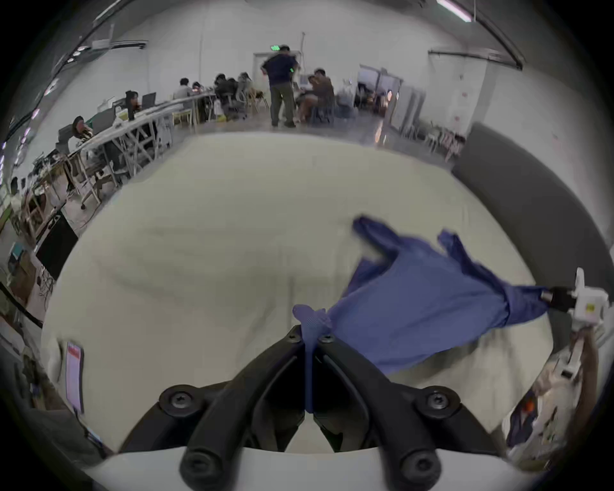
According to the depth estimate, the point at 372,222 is 47.8 cm from the camera.
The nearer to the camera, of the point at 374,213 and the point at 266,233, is the point at 266,233.
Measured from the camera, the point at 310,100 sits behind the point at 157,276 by 258.4 cm.
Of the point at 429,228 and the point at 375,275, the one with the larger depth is the point at 429,228.
